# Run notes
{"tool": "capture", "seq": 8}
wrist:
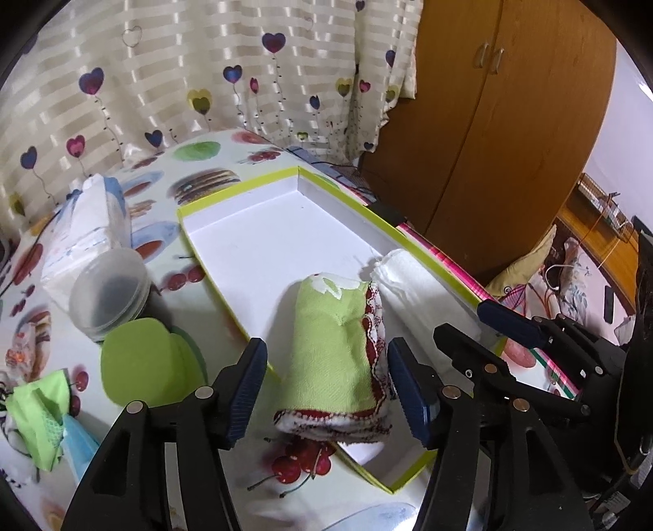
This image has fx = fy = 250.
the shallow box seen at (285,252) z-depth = 229 mm
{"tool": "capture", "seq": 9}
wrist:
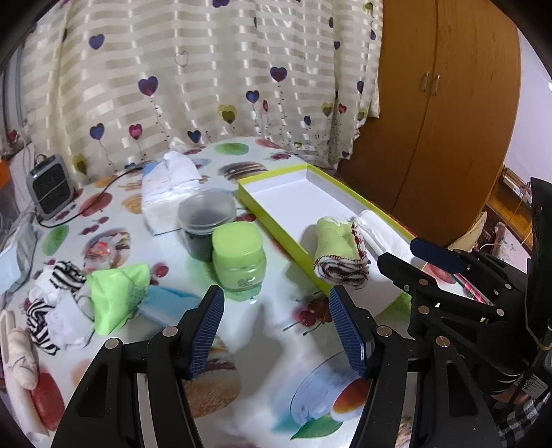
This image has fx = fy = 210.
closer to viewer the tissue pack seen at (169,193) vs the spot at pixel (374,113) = the tissue pack seen at (169,193)
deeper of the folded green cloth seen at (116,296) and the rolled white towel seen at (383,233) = the rolled white towel
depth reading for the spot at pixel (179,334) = 71 mm
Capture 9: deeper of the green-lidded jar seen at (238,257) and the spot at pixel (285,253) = the spot at pixel (285,253)
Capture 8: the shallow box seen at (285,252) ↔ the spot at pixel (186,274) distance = 95 mm
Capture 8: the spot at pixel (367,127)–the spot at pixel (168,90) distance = 667 mm
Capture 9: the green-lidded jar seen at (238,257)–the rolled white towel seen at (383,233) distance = 200 mm
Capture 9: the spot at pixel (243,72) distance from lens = 521 mm
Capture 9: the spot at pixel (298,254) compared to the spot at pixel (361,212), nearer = the spot at pixel (298,254)
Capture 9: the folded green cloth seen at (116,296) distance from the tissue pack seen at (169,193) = 145 mm
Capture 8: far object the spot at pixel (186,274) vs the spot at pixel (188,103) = the spot at pixel (188,103)
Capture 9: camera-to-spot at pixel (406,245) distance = 247 mm
